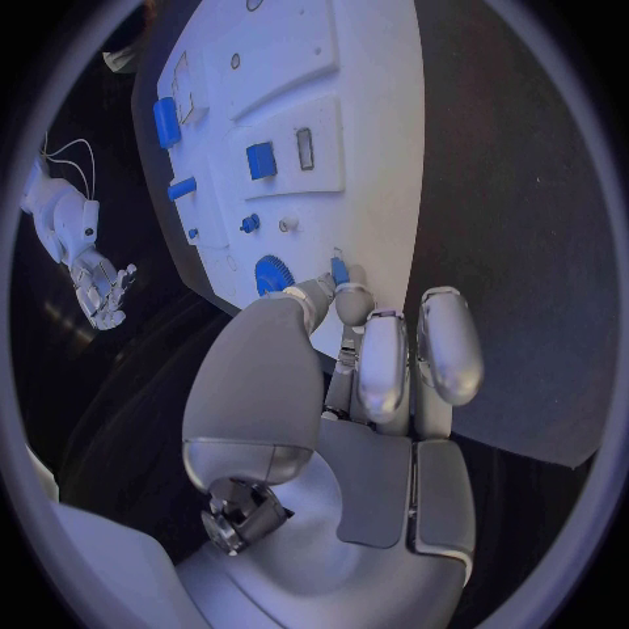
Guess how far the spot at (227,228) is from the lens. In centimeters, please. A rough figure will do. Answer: ~22 centimeters.
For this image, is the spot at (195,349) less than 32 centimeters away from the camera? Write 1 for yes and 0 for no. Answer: 0
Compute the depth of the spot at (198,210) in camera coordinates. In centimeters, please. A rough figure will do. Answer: ~22 centimeters.
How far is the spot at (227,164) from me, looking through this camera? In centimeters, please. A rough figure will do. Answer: ~16 centimeters.
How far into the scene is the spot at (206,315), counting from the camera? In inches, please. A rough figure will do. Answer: ~29 inches.
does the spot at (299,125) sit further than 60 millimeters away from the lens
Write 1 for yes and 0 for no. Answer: 1
